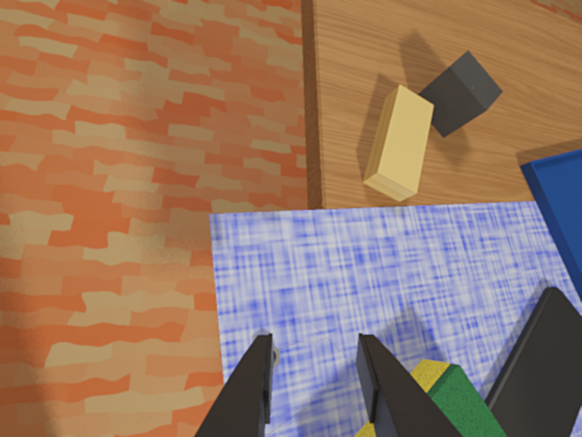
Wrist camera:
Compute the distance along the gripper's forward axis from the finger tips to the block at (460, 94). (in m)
Around 0.169 m to go.
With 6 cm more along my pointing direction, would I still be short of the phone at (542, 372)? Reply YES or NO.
YES.
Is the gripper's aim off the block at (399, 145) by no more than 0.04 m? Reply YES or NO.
NO.
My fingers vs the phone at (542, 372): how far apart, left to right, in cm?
17.9 cm to the right, more or less.
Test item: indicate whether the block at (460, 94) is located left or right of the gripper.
Confirmed: right.
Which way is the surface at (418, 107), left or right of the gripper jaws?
Looks like right.
